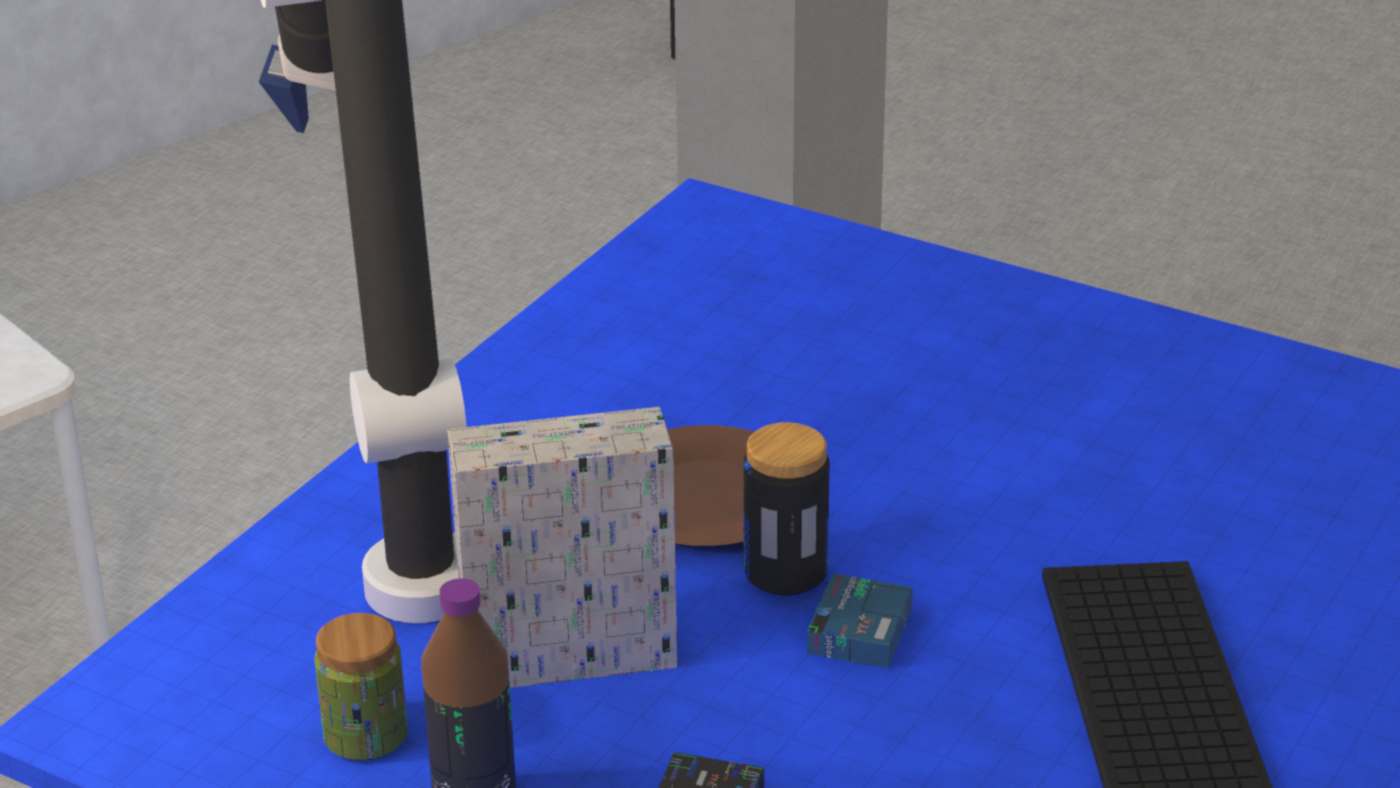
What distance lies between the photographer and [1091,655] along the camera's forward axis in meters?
2.200

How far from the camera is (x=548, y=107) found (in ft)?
16.268

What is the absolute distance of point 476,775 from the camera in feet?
6.616

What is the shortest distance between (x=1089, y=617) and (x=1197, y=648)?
0.097 m

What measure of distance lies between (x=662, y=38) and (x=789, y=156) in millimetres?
1750

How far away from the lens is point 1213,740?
6.910 feet

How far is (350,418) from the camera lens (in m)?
4.057

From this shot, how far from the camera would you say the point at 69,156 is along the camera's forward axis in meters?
4.708

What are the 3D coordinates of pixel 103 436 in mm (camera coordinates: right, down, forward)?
(-912, 65, 4022)

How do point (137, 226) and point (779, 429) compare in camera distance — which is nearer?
point (779, 429)

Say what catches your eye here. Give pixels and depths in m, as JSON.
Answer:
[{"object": "jar", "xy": [360, 686], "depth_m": 2.074}]

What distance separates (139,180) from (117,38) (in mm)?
255

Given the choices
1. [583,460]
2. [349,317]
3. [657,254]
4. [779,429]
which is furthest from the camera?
[349,317]

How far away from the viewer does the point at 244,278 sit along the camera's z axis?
4425mm

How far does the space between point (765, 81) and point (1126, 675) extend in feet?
4.839

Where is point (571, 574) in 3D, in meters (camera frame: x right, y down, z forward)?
(-0.105, 0.147, 2.146)

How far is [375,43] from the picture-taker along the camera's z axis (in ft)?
6.726

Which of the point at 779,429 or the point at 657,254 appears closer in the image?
the point at 779,429
